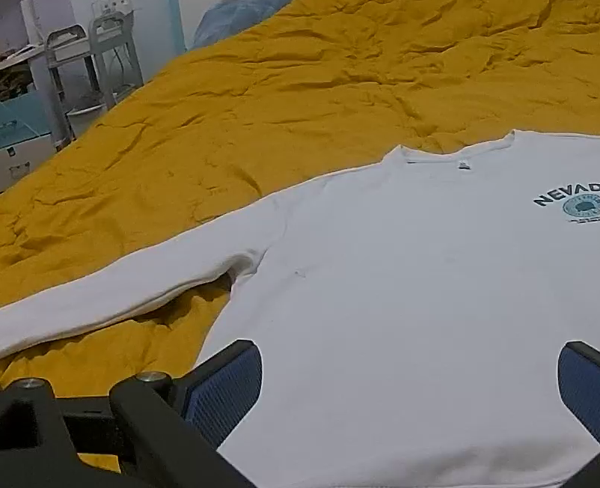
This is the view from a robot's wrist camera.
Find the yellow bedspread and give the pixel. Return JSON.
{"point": [375, 89]}
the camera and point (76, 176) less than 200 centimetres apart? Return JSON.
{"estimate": true}
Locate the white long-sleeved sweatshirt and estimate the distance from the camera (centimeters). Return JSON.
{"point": [450, 284], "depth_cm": 40.7}
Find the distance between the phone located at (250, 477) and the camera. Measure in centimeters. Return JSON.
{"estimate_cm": null}
